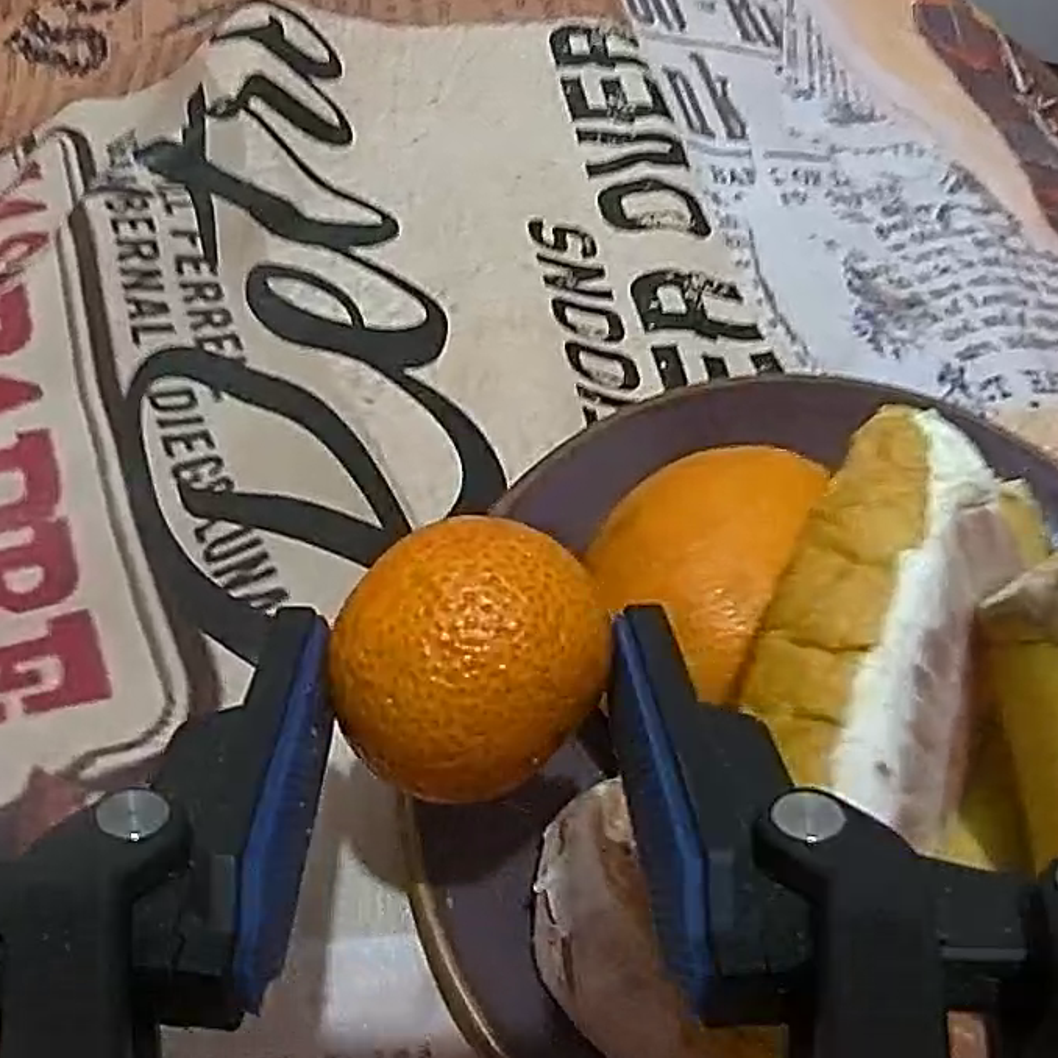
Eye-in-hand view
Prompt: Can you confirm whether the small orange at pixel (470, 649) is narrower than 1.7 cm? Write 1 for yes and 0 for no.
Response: 0

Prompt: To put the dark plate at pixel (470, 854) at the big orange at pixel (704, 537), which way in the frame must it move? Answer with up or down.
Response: Up.

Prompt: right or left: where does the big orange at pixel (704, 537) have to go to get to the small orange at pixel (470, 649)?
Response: Left.

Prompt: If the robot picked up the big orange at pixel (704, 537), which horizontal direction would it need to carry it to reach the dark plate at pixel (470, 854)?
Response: Left.

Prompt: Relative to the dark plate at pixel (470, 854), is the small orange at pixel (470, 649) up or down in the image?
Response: Up.

